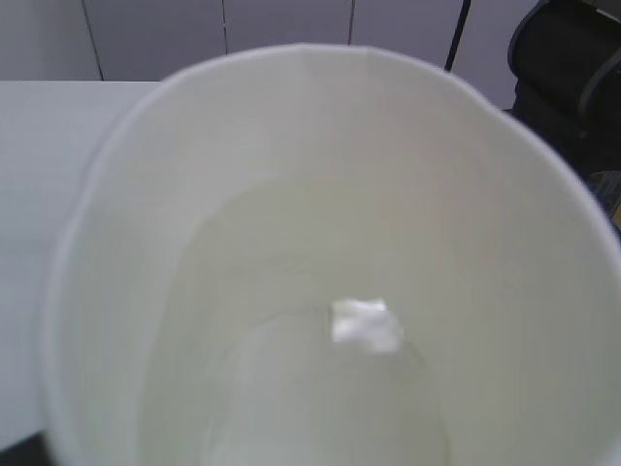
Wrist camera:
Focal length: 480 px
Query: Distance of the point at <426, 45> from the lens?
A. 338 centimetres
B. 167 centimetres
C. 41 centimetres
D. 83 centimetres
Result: B
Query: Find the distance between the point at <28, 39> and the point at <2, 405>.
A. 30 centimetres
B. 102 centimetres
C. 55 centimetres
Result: B
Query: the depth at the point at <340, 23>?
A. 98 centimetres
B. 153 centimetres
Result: B
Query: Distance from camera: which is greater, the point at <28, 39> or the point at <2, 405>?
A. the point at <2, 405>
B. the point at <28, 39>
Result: B
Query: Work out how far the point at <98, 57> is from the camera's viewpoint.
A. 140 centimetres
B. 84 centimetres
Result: A
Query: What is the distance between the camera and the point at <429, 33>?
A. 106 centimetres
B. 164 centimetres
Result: B
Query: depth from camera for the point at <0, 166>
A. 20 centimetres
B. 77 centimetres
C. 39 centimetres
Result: C
